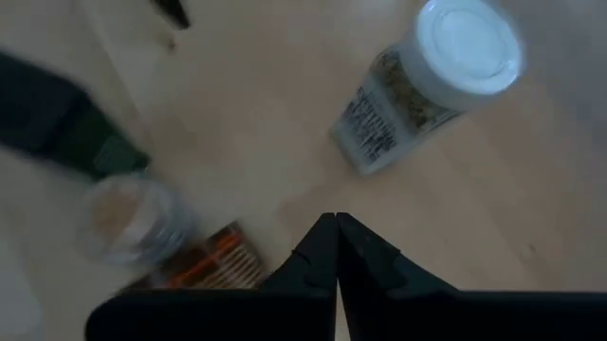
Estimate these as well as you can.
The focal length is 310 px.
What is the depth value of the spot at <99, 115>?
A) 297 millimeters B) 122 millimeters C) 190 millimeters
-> B
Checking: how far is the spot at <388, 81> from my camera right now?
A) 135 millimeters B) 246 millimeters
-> A
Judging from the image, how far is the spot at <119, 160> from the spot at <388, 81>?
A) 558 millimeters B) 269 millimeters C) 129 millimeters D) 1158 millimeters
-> C
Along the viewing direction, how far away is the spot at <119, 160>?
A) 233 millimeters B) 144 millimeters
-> B
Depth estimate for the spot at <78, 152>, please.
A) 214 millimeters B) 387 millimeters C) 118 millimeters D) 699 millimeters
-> C
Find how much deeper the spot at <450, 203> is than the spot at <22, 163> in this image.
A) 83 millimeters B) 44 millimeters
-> B
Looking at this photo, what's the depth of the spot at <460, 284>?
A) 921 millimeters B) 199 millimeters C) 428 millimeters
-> B
